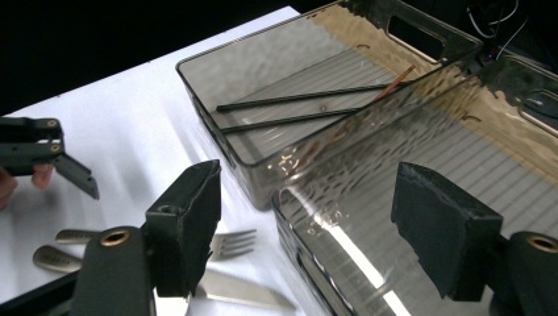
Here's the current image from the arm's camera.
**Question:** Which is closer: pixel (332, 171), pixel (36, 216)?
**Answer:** Pixel (332, 171)

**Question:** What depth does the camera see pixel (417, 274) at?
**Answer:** 8.8 inches

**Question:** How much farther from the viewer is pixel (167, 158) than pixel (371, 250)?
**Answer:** 3.0 inches

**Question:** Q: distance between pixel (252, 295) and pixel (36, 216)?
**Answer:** 9.1 inches

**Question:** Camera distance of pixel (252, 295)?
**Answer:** 8.6 inches

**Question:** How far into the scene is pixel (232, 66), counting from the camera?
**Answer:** 12.6 inches

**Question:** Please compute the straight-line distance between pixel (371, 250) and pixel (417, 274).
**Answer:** 1.5 inches

